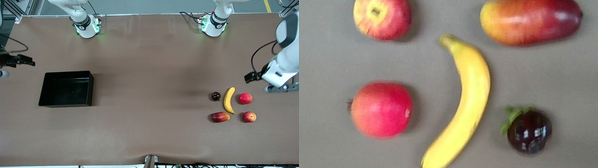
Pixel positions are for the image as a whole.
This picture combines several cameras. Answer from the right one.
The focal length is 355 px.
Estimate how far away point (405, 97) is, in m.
0.467
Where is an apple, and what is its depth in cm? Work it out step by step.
Position in the image: (381, 13)
Edge pixels: (353, 12), (411, 12)
Size in pixels = 411 - 353 = 58 px
Actual size ~ 7.1 cm
Depth = focal length * actual size / size in pixels = 355 * 7.1 / 58 = 43.5 cm
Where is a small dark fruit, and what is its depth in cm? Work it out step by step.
Position in the image: (528, 129)
Edge pixels: (508, 120), (546, 140)
Size in pixels = sqrt((546 - 508)**2 + (140 - 120)**2) = 43 px
Actual size ~ 5.5 cm
Depth = focal length * actual size / size in pixels = 355 * 5.5 / 43 = 45.4 cm
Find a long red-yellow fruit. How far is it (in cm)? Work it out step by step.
Position in the image: (531, 16)
Edge pixels: (482, 26), (581, 9)
Size in pixels = sqrt((581 - 482)**2 + (26 - 9)**2) = 100 px
Actual size ~ 11.8 cm
Depth = focal length * actual size / size in pixels = 355 * 11.8 / 100 = 41.9 cm
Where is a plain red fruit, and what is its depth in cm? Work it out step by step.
Position in the image: (381, 109)
Edge pixels: (350, 110), (412, 110)
Size in pixels = 412 - 350 = 62 px
Actual size ~ 8.0 cm
Depth = focal length * actual size / size in pixels = 355 * 8.0 / 62 = 45.8 cm
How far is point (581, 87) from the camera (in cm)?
47.2
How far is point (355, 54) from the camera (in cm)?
50.6
